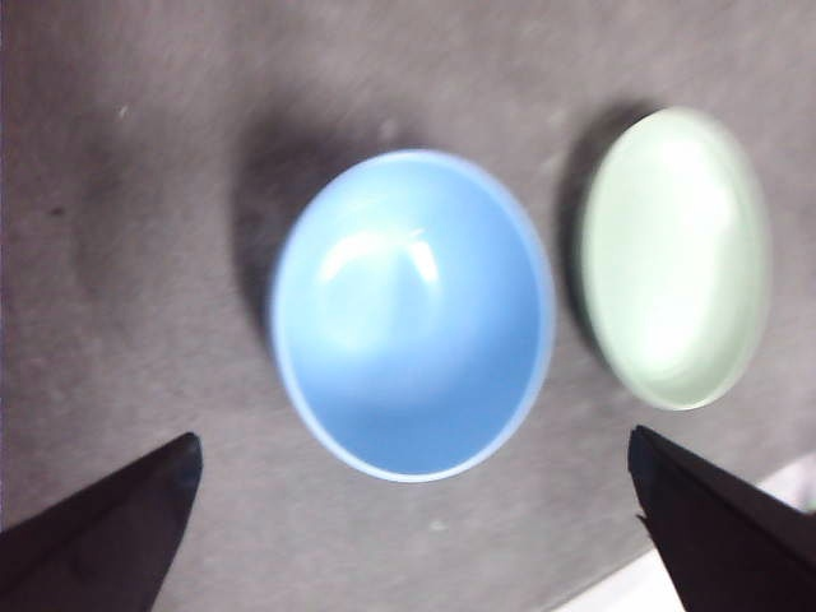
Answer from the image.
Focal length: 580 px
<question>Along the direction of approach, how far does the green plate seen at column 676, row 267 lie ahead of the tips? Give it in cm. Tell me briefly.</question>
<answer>30.1 cm ahead.</answer>
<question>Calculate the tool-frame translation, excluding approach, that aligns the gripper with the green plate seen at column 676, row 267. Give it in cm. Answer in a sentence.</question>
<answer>Shift 18.7 cm right and 5.0 cm down.</answer>
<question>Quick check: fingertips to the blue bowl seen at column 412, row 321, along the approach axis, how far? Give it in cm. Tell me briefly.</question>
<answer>Looks like 16.9 cm.</answer>
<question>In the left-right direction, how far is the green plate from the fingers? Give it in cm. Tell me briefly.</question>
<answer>18.7 cm right, approximately.</answer>
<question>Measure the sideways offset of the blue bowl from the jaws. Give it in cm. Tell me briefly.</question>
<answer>Approximately 0.4 cm left.</answer>
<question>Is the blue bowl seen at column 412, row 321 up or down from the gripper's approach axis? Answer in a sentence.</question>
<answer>The gripper should go down.</answer>
